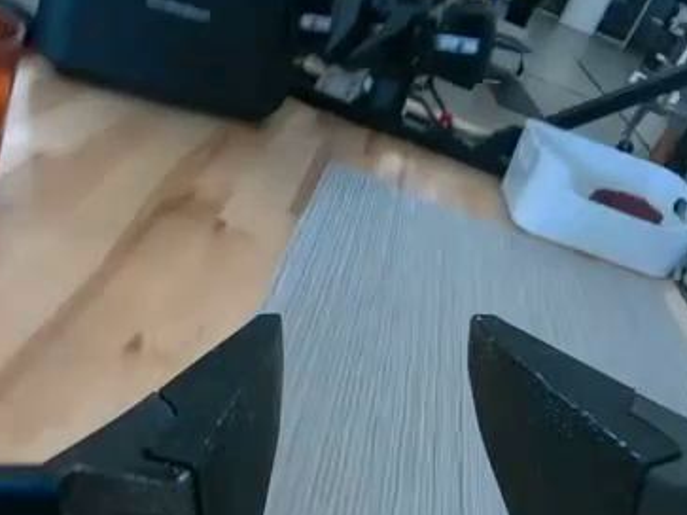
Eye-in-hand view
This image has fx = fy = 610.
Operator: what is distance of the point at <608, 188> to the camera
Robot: Its depth is about 0.746m.
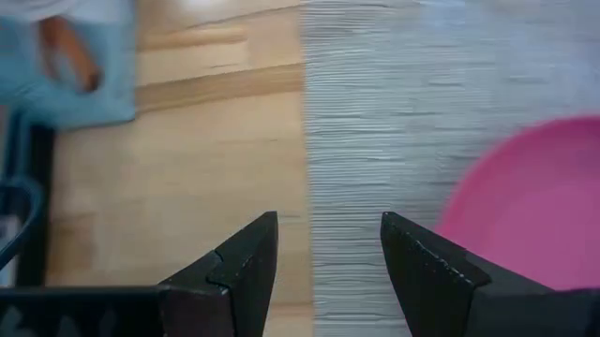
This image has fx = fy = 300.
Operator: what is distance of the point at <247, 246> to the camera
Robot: Its depth is about 0.076m.
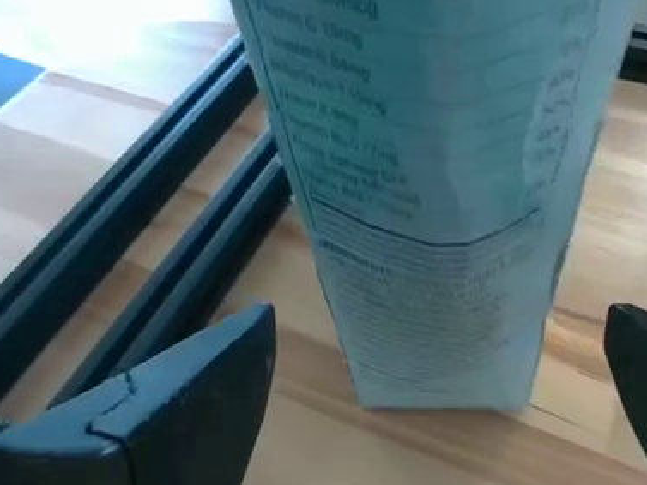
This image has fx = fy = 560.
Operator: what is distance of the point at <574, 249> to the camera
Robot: Its depth is about 0.212m.
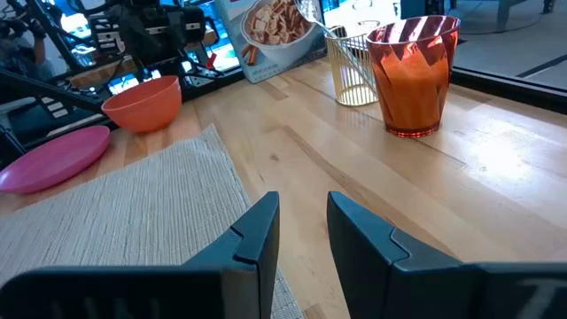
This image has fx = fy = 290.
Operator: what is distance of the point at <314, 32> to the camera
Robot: Its depth is about 0.646m.
